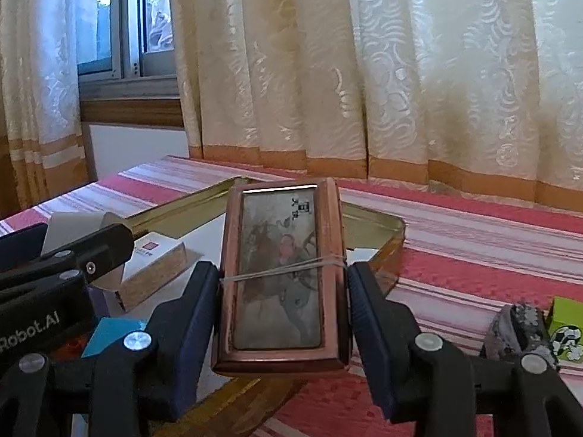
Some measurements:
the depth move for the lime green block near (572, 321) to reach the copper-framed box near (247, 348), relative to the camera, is closer
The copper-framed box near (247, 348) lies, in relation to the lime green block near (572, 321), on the left side of it in the image.
